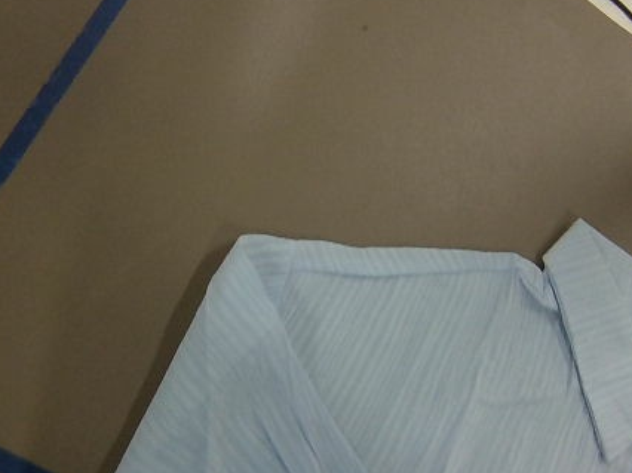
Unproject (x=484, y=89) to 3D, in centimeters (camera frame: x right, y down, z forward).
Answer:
(10.1, -8.8, 42.4)

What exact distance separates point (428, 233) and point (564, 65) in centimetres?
15.5

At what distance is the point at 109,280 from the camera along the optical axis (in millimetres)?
319

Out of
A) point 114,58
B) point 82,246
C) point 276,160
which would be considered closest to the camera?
point 82,246

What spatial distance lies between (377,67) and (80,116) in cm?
16.8

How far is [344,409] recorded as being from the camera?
13.85 inches

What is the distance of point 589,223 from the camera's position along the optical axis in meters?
0.44

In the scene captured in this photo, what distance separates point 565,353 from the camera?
412 millimetres

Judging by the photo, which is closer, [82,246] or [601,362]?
[82,246]

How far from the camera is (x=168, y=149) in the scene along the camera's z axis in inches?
13.47

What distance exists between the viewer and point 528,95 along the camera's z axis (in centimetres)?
43.6

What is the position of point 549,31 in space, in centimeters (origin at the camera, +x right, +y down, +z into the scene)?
(14.8, -13.0, 45.2)

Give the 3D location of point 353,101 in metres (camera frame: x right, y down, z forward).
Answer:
(0.021, -0.075, 0.388)

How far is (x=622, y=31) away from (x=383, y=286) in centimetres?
25.5

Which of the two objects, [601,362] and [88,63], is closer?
[88,63]

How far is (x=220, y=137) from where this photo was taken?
1.160ft

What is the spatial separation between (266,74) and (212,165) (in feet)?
0.20

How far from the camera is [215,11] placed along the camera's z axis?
36.6cm

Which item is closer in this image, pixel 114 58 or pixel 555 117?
pixel 114 58

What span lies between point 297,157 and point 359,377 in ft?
0.39

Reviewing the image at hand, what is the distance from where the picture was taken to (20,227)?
0.31 metres

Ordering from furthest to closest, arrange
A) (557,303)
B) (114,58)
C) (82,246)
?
(557,303)
(114,58)
(82,246)

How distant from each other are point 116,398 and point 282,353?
8.4cm
